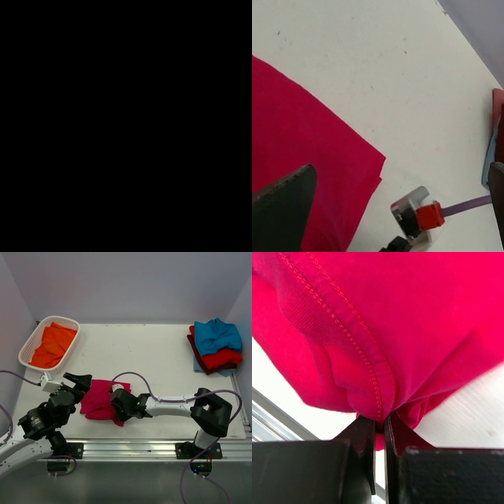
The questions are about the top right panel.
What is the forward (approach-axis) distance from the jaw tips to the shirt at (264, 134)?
4.9 in.
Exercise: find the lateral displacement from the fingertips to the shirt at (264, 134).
6.3 in left.
